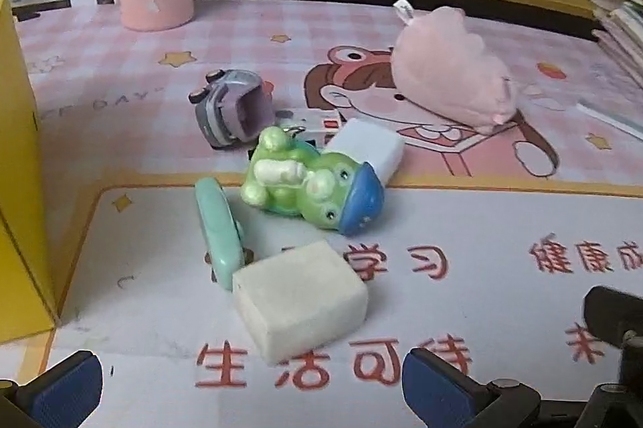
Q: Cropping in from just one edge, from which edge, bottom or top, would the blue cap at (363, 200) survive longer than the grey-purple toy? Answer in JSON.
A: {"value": "top"}
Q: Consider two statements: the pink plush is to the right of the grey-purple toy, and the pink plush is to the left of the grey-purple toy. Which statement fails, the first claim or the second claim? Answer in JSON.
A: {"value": "the second claim"}
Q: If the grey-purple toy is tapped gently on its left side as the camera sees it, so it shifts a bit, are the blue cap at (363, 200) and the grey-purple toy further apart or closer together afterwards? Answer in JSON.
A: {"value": "closer together"}
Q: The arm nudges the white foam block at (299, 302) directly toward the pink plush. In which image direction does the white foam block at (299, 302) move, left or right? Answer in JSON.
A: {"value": "right"}
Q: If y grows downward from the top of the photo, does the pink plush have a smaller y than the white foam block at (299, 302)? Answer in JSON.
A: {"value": "yes"}
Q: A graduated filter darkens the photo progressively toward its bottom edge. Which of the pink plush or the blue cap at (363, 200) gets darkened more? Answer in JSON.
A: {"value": "the blue cap"}
